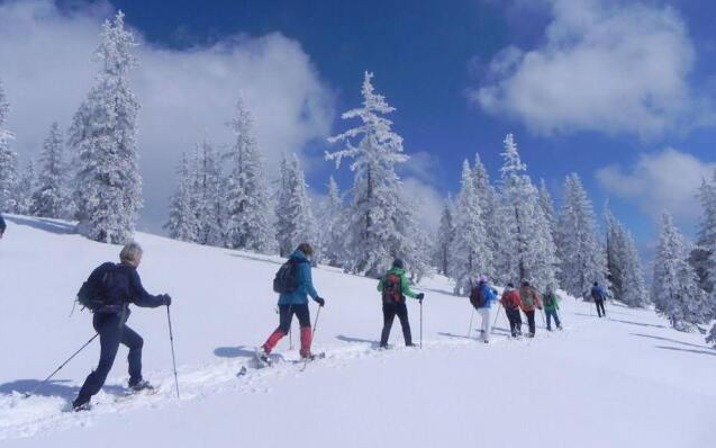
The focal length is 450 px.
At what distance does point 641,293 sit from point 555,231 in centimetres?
1825

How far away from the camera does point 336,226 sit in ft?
96.7

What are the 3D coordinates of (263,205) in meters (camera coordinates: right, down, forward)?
(-9.51, -1.87, 45.23)

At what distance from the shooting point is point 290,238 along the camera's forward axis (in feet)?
166

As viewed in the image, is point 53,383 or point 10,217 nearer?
point 53,383

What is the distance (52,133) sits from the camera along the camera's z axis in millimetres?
51847

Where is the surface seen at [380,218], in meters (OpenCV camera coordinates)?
(1.37, -0.31, 27.50)

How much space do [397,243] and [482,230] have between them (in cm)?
1022

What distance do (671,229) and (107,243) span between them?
4550 cm

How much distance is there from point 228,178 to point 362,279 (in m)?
26.9

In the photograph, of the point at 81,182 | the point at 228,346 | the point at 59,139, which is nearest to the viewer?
the point at 228,346

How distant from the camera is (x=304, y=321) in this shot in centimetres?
818

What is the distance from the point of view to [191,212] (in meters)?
52.2

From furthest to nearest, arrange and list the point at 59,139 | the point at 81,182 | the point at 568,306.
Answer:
the point at 59,139 → the point at 568,306 → the point at 81,182

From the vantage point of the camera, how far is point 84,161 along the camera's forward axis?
2505 cm

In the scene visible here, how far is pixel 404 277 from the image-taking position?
10069mm

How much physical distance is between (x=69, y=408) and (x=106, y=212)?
69.1 feet

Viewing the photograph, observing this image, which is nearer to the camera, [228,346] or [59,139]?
[228,346]

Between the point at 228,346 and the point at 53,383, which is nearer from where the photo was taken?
the point at 53,383

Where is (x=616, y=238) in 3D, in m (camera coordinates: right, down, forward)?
(39.11, 2.12, 67.96)

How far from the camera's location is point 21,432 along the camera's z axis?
16.2ft

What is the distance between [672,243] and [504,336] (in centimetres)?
3504

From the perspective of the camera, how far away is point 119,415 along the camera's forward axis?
532 centimetres
